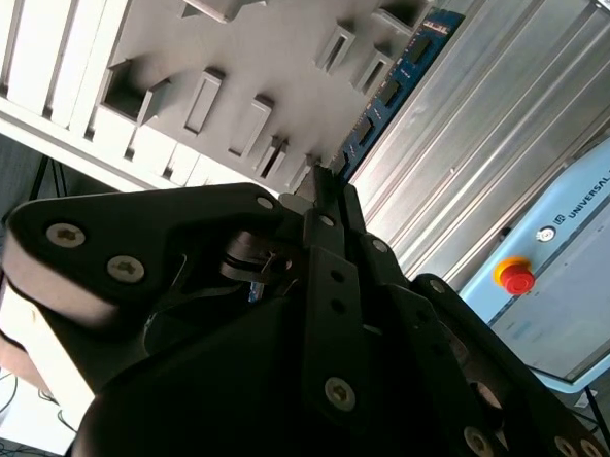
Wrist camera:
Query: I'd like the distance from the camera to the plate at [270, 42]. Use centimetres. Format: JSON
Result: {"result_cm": 32.8}
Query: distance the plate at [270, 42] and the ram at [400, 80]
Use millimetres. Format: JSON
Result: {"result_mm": 217}
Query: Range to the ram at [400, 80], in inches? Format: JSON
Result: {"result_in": 5.7}
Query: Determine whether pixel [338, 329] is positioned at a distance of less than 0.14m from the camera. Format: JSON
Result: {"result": true}
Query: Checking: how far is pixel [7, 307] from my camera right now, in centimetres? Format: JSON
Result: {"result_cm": 7.8}
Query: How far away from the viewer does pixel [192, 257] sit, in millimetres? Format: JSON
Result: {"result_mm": 104}
